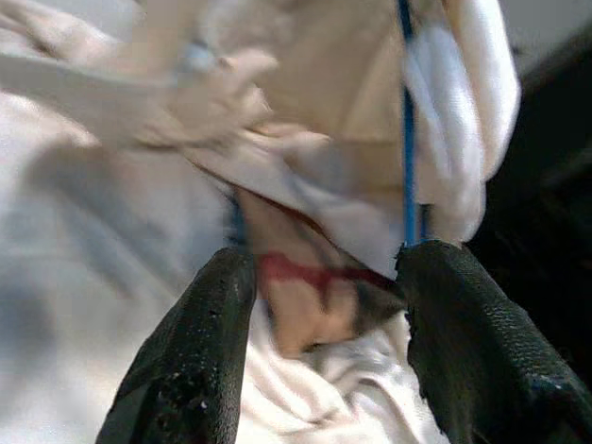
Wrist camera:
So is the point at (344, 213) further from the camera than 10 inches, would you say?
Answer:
no
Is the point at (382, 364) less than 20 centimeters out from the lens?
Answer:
no
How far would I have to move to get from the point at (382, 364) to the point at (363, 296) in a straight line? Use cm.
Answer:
Somewhere around 4.9 centimeters.
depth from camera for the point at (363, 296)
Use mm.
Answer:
That's 222 millimeters.
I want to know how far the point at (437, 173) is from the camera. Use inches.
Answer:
Approximately 5.7 inches.
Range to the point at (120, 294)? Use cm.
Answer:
It's 15.7 centimeters away.
